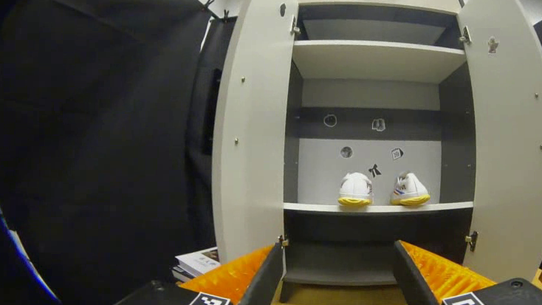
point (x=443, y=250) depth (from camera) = 529 mm
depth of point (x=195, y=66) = 1021 mm
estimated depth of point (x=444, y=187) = 583 mm
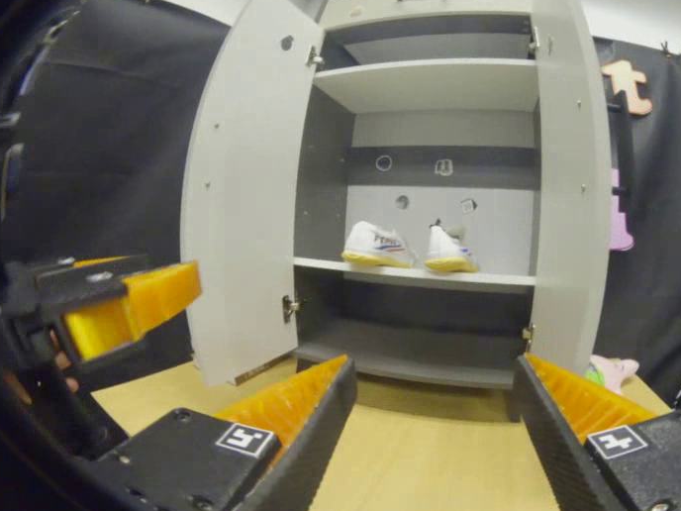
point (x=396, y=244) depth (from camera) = 589 mm
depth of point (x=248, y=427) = 85 mm
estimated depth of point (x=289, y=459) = 76 mm
